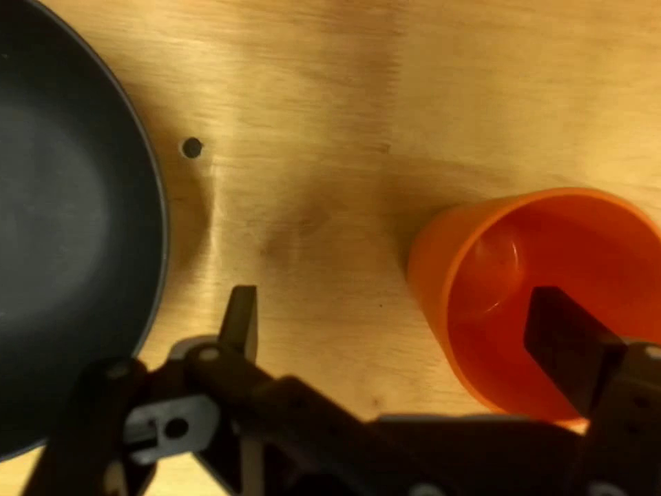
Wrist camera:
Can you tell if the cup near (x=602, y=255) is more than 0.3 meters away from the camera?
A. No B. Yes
A.
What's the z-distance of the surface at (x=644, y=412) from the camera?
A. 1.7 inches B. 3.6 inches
B.
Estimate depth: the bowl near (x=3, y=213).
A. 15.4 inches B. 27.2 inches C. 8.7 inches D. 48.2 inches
C.
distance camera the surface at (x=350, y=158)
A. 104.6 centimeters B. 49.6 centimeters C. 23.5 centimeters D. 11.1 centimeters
C.
